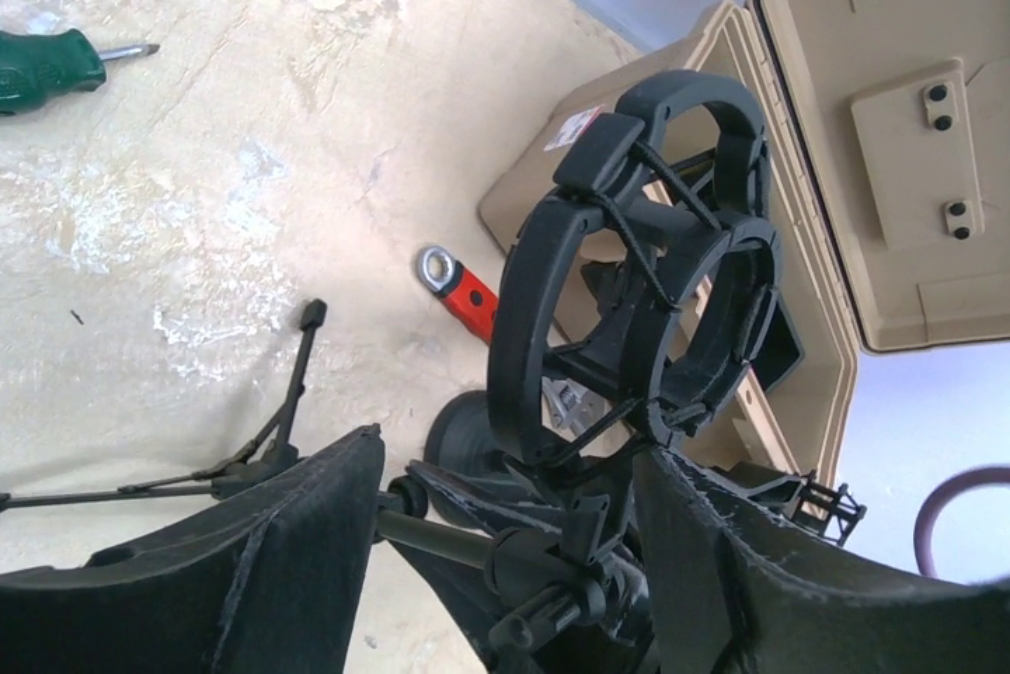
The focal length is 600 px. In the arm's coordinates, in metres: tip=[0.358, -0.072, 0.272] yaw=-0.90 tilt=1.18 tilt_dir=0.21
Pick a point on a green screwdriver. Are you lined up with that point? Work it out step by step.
Green screwdriver: pixel (4, 70)
Going straight down, the gripper lands at: (167, 428)
Gap right in the image ≈ -0.084 m
Gap up in the image ≈ 0.151 m
Image right, in the arm's axes = (cos(yaw), sin(yaw)) = (cos(-0.90), sin(-0.90)) = (0.622, -0.783)
Image up, in the arm's axes = (-sin(yaw), cos(yaw)) = (0.783, 0.622)
Move = gap right · image right + gap up · image up = -0.084 · (0.622, -0.783) + 0.151 · (0.783, 0.622) = (0.066, 0.160) m
New position = tip + move = (0.358, -0.072) + (0.066, 0.160) = (0.424, 0.088) m
Distance to move = √(0.066² + 0.160²) = 0.173 m
Lined up (within 0.02 m)? 0.173 ≥ 0.02, so no
